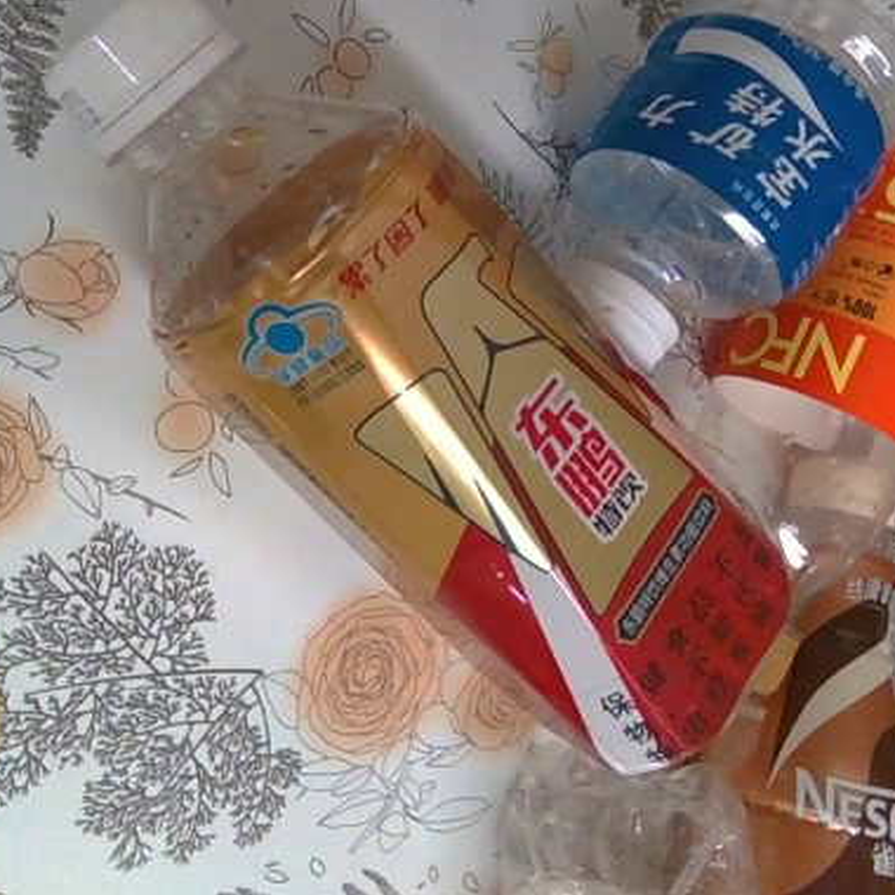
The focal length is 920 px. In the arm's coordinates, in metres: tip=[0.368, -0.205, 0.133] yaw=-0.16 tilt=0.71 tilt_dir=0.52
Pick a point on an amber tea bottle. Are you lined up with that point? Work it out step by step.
Amber tea bottle: at (422, 455)
Going straight down, the gripper lands at: (135, 493)
Offset right in the image: about 0.031 m
Offset up in the image: about 0.013 m
Image right, in the arm's axes = (cos(yaw), sin(yaw)) = (cos(-0.16), sin(-0.16)) = (0.987, -0.159)
Image up, in the arm's axes = (-sin(yaw), cos(yaw)) = (0.159, 0.987)
Move = offset right * image right + offset up * image up = 0.031 * (0.987, -0.159) + 0.013 * (0.159, 0.987) = (0.033, 0.008) m
Target = tip + move = (0.368, -0.205) + (0.033, 0.008) = (0.401, -0.197) m
Distance to move = sqrt(0.033^2 + 0.008^2) = 0.034 m
Lined up (within 0.02 m)? 0.034 >= 0.02, so no
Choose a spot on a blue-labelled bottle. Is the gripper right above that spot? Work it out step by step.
Blue-labelled bottle: at (728, 161)
Going straight down, the gripper lands at: (135, 493)
Offset right in the image: about 0.113 m
Offset up in the image: about 0.070 m
Image right, in the arm's axes = (cos(yaw), sin(yaw)) = (cos(-0.16), sin(-0.16)) = (0.987, -0.159)
Image up, in the arm's axes = (-sin(yaw), cos(yaw)) = (0.159, 0.987)
Move = offset right * image right + offset up * image up = 0.113 * (0.987, -0.159) + 0.070 * (0.159, 0.987) = (0.123, 0.051) m
Target = tip + move = (0.368, -0.205) + (0.123, 0.051) = (0.491, -0.154) m
Distance to move = sqrt(0.123^2 + 0.051^2) = 0.133 m
Lined up (within 0.02 m)? 0.133 >= 0.02, so no
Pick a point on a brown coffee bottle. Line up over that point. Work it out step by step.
Brown coffee bottle: at (834, 790)
Going straight down, the gripper lands at: (135, 493)
Offset right in the image: about 0.164 m
Offset up in the image: about -0.089 m
Image right, in the arm's axes = (cos(yaw), sin(yaw)) = (cos(-0.16), sin(-0.16)) = (0.987, -0.159)
Image up, in the arm's axes = (-sin(yaw), cos(yaw)) = (0.159, 0.987)
Move = offset right * image right + offset up * image up = 0.164 * (0.987, -0.159) + (-0.089) * (0.159, 0.987) = (0.148, -0.114) m
Target = tip + move = (0.368, -0.205) + (0.148, -0.114) = (0.516, -0.319) m
Distance to move = sqrt(0.148^2 + (-0.114)^2) = 0.187 m
Lined up already (within 0.02 m)? 0.187 >= 0.02, so no
